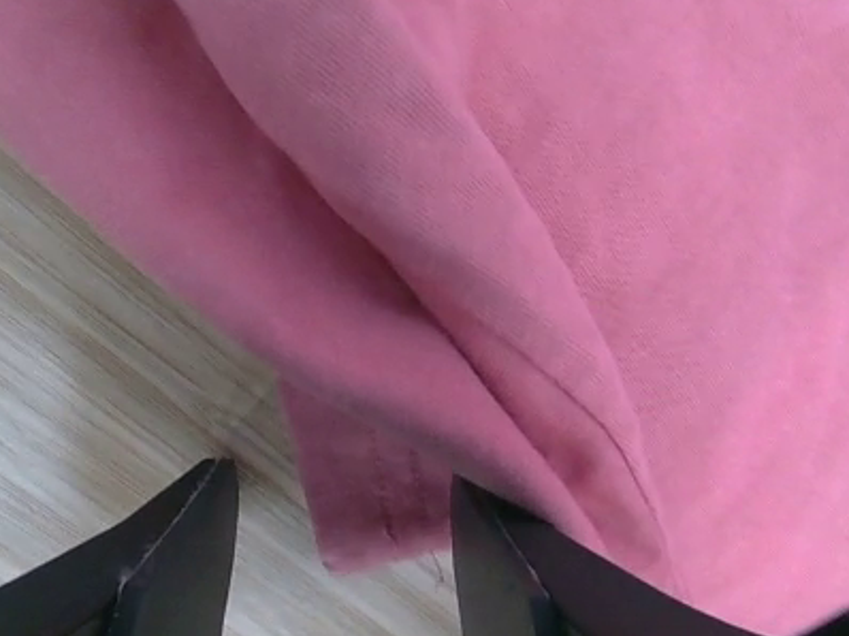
Q: Estimate how much forward motion is left before the fingertips draw level with the cloth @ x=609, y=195. (Unit: cm)
A: 3.9
Q: How far laterally do the gripper fingers have to travel to be aligned with the cloth? (Unit: cm)
A: right by 4.8
